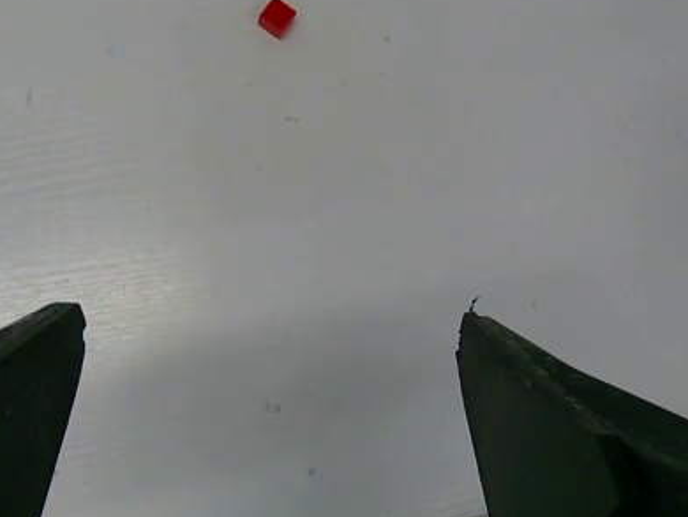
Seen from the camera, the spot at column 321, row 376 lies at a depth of thirty-eight centimetres.
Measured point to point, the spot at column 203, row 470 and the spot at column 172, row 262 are eleven centimetres apart.
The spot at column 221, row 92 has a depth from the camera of thirty-eight centimetres.
